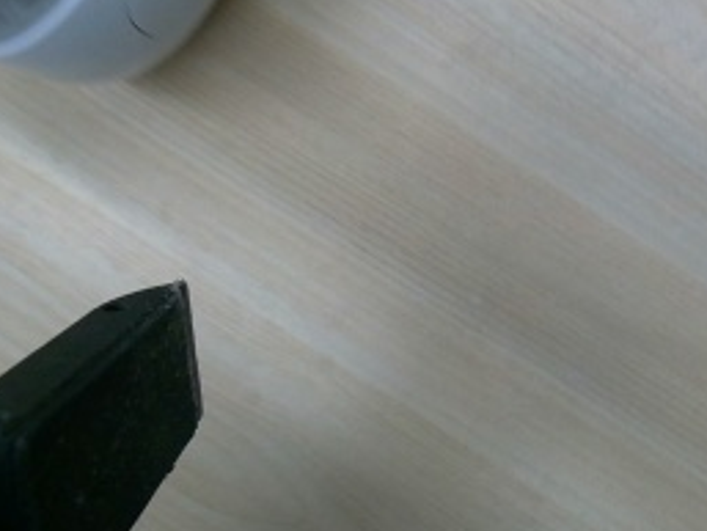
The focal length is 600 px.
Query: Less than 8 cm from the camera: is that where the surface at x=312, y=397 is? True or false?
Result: false
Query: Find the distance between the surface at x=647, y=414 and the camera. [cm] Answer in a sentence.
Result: The depth of the surface at x=647, y=414 is 17.6 cm.
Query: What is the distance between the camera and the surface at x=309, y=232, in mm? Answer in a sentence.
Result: The range from the camera to the surface at x=309, y=232 is 190 mm.
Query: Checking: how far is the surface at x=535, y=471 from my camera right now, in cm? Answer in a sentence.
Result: From where the picture was taken, the surface at x=535, y=471 is about 18.3 cm away.
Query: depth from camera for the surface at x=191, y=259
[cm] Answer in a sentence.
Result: From where the picture was taken, the surface at x=191, y=259 is about 19.6 cm away.
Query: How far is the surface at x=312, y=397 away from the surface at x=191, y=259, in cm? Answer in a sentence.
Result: The Euclidean distance from the surface at x=312, y=397 to the surface at x=191, y=259 measures 5.8 cm.
